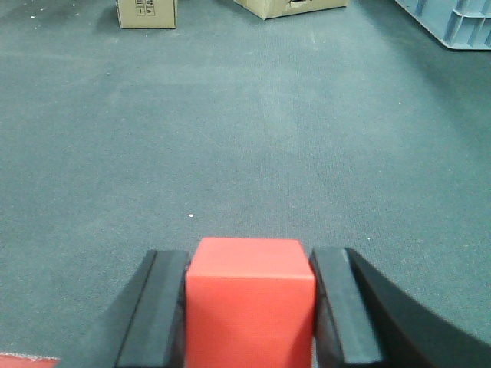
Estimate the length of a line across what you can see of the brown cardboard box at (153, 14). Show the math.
Physical size ≈ 11.6 cm
Edges: (118, 14), (176, 14)
Apparent size = 176 − 118 = 58 px
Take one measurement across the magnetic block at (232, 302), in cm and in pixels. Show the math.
Physical size ≈ 3.2 cm
Edges: (186, 302), (314, 302)
Apparent size = 314 − 186 = 128 px
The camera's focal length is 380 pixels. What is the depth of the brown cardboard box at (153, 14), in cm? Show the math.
Distance = focal length × physical size / apparent size = 380 × 11.6 / 58 = 76.0 cm
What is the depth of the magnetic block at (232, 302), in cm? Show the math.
Distance = focal length × physical size / apparent size = 380 × 3.2 / 128 = 9.5 cm
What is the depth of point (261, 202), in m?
0.45
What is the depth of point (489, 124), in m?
0.58
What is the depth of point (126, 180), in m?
0.47
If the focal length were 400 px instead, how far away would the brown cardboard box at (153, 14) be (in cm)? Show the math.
Distance = focal length × physical size / apparent size = 400 × 11.6 / 58 = 80.0 cm
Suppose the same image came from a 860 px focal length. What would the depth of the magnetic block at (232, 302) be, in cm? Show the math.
Distance = focal length × physical size / apparent size = 860 × 3.2 / 128 = 21.5 cm
